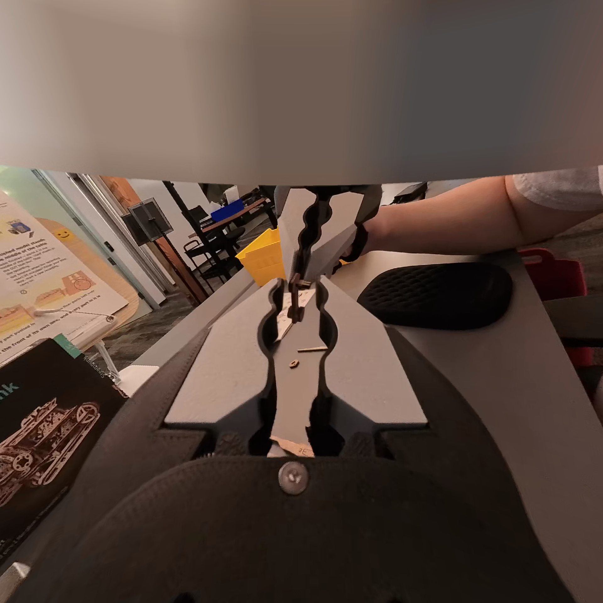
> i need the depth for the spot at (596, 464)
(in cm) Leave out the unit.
15.4
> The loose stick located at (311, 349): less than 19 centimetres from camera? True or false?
False.
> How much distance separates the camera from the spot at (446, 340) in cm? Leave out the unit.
27.9
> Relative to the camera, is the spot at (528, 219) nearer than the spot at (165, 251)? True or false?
True.
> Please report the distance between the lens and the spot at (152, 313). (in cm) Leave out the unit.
400.5
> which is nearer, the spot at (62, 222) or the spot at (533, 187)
spot at (533, 187)
